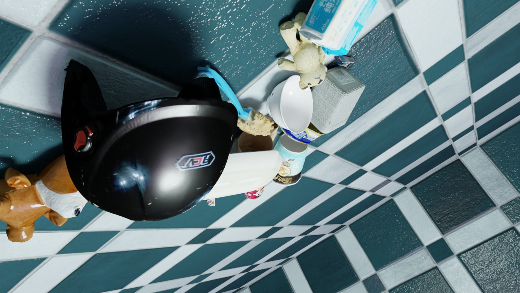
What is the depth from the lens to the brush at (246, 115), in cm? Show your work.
Edge pixels: (197, 69), (271, 133)
Real span parallel to the image plane ≈ 18.9 cm
Span in pixels = √((271 - 197)² + (133 - 69)²) = 98 px
Focal length ≈ 370 px
Depth = focal length × real span / span in pixels = 370 × 18.9 / 98 = 71.4 cm
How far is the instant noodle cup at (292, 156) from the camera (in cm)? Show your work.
Edge pixels: (286, 134), (286, 185)
Real span parallel to the image plane ≈ 13.5 cm
Span in pixels = 185 - 134 = 51 px
Depth = focal length × real span / span in pixels = 370 × 13.5 / 51 = 97.9 cm
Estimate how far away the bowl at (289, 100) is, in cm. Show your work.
Edge pixels: (295, 75), (295, 132)
Real span parallel to the image plane ≈ 12.1 cm
Span in pixels = 132 - 75 = 57 px
Depth = focal length × real span / span in pixels = 370 × 12.1 / 57 = 78.5 cm
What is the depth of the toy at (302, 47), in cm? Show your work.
Edge pixels: (284, 22), (314, 85)
Real span parallel to the image plane ≈ 12.6 cm
Span in pixels = √((314 - 284)² + (85 - 22)²) = 70 px
Depth = focal length × real span / span in pixels = 370 × 12.6 / 70 = 66.6 cm
